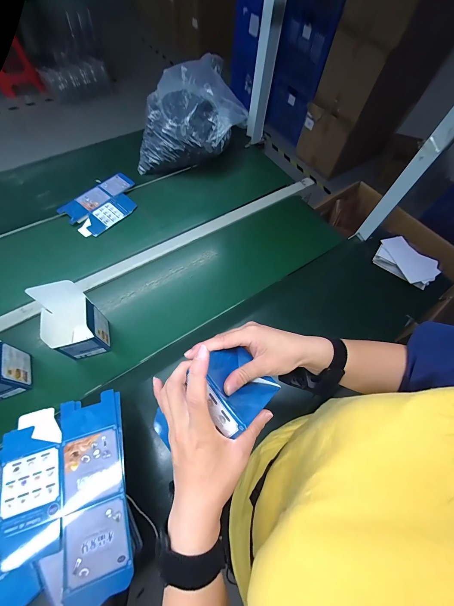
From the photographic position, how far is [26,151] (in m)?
1.912

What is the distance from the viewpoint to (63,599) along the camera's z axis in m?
0.295

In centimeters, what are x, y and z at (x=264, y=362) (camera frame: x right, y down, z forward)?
(4.2, 6.8, 27.7)

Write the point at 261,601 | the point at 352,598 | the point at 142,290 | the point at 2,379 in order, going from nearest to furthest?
the point at 352,598 → the point at 261,601 → the point at 2,379 → the point at 142,290

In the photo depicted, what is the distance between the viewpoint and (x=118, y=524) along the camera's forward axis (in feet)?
1.087

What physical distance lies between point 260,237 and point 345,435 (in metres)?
0.736

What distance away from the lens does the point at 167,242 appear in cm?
72.9

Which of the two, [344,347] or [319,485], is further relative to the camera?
[344,347]

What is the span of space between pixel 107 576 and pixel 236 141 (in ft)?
3.560

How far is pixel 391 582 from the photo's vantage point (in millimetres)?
138

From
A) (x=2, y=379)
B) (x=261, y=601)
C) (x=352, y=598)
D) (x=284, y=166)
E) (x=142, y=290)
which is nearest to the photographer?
(x=352, y=598)

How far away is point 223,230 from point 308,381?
576 mm

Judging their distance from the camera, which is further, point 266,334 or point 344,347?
point 344,347

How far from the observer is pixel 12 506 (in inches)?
12.88

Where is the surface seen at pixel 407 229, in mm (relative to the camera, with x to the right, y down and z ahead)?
(803, -326, 1079)

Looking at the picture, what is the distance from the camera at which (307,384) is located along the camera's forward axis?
33.9 cm

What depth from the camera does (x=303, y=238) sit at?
886mm

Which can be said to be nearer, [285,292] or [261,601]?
[261,601]

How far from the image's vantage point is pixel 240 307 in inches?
25.22

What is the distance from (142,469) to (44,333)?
0.327m

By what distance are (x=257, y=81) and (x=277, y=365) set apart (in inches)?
36.95

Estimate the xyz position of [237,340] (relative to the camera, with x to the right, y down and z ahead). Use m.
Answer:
(0.012, 0.043, 0.278)

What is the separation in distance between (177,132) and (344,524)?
91.2cm
